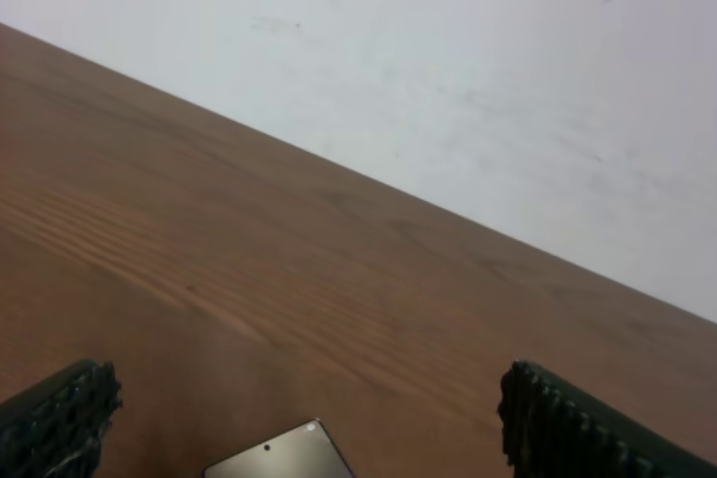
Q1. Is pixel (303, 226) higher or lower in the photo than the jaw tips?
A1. higher

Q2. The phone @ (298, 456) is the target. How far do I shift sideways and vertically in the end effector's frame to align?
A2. 6 mm to the left, then 152 mm down

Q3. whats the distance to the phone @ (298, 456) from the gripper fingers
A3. 181 mm

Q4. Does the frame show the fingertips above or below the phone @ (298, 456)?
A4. above

